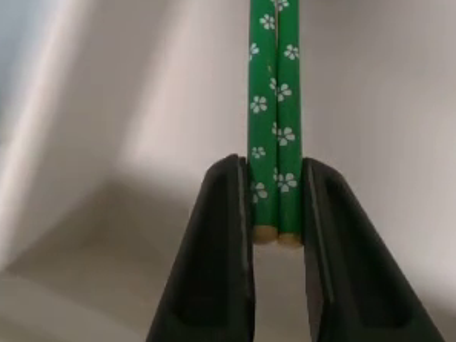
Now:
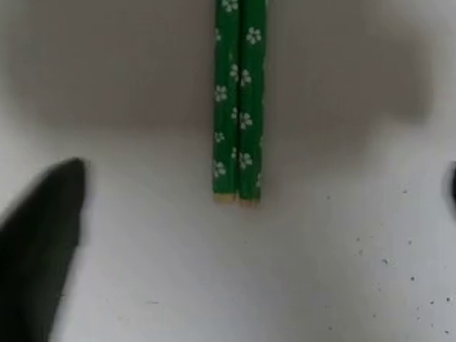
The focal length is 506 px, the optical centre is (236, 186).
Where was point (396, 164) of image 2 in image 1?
[332, 109]
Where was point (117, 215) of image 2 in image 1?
[206, 94]
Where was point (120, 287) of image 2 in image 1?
[195, 127]
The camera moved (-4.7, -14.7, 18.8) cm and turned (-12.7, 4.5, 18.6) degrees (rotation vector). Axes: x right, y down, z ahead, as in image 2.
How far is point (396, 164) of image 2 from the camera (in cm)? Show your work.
Match in image 1: (332, 109)
Lens distortion: small
Corrected for the turn = (332, 109) rotated by (12.7, -4.5, -18.6) degrees = (247, -31)
Parallax in y = -31 − 164 = -195 px
Pixels from centre = -31 − 186 = -217 px
Depth = (focal length × move down − pixels from centre × move ahead) ÷ parallax = (506 × (-14.7) − (-217) × 18.8) ÷ (-195) = (-7438.2 − (-4079.6)) ÷ (-195) = -3358.6 ÷ (-195) = 17.2 cm
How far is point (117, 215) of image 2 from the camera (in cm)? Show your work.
Match in image 1: (206, 94)
Lens distortion: small
Corrected for the turn = (206, 94) rotated by (12.7, -4.5, -18.6) degrees = (114, -6)
Parallax in y = -6 − 215 = -221 px
Pixels from centre = -6 − 186 = -192 px
Depth = (focal length × move down − pixels from centre × move ahead) ÷ parallax = (506 × (-14.7) − (-192) × 18.8) ÷ (-221) = (-7438.2 − (-3609.6)) ÷ (-221) = -3828.6 ÷ (-221) = 17.3 cm
